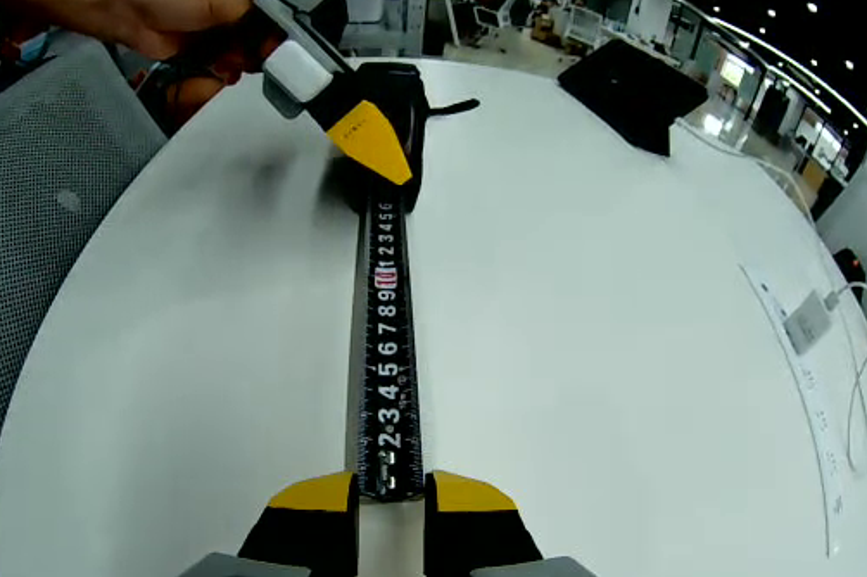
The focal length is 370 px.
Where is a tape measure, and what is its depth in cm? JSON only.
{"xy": [391, 444], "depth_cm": 11.9}
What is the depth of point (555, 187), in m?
0.274
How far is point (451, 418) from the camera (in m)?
0.151
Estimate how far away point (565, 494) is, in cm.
12.8
